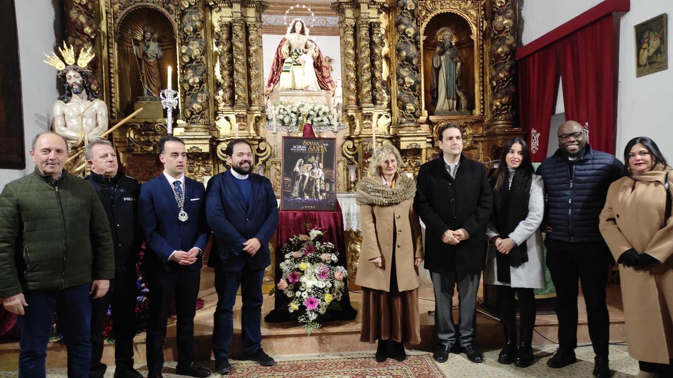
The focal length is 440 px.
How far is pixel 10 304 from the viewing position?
8.07 feet

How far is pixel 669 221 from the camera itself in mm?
2811

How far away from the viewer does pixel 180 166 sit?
10.8 feet

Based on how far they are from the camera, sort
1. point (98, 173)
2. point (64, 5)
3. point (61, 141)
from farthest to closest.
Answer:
point (64, 5), point (98, 173), point (61, 141)

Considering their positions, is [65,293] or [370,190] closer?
[65,293]

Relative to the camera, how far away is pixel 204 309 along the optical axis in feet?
15.3

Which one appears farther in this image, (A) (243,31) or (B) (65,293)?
(A) (243,31)

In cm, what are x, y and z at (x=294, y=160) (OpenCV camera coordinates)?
(-42, -29, 443)

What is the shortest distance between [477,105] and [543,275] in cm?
397

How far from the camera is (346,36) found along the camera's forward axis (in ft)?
22.0

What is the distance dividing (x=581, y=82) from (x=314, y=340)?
14.7 feet

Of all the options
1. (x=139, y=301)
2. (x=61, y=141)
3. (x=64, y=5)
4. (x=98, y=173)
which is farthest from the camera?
(x=64, y=5)

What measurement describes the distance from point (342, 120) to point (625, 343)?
14.6 ft

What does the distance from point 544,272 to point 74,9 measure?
668 centimetres

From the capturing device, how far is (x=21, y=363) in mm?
2594

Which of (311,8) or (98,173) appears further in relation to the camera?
(311,8)

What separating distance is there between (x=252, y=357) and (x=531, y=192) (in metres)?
2.61

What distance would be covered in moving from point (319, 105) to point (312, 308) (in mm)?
3376

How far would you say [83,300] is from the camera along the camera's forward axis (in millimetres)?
2744

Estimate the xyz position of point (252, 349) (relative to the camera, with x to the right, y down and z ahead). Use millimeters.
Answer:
(-688, 1315, 3605)

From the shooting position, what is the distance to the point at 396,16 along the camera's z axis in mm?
6633

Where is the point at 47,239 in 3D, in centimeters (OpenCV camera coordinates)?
(-170, 30, 258)

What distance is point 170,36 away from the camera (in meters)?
6.83
